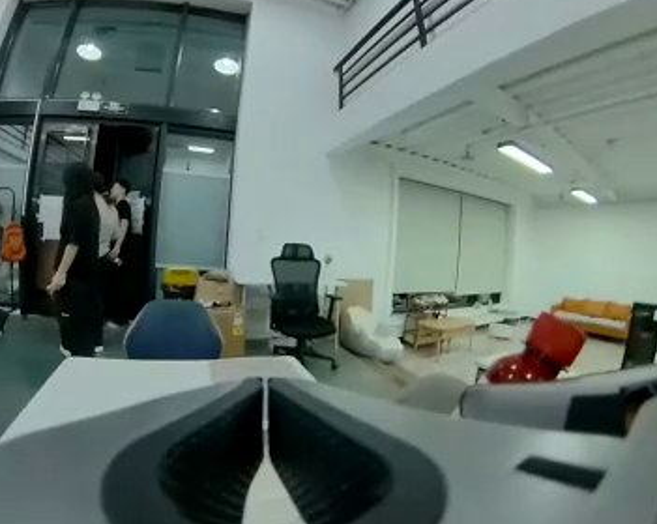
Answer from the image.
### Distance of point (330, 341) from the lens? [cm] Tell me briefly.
Seen from the camera, point (330, 341) lies at a depth of 332.0 centimeters.

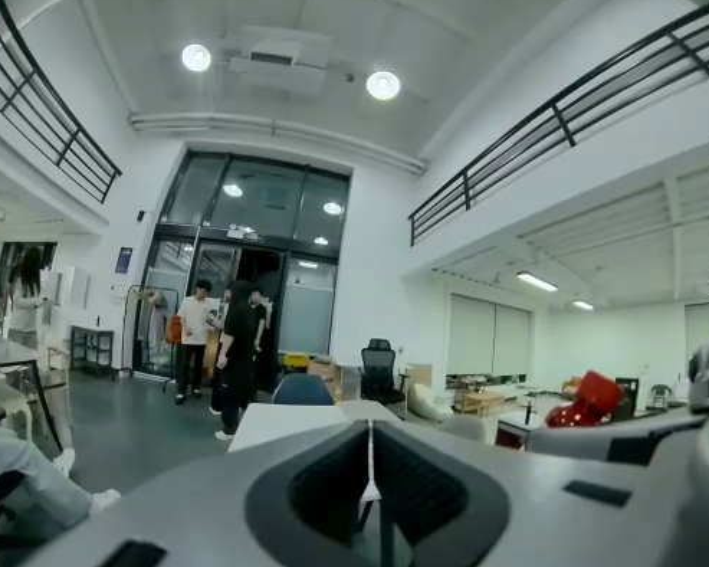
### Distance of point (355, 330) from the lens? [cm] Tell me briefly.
Seen from the camera, point (355, 330) lies at a depth of 363.9 centimeters.

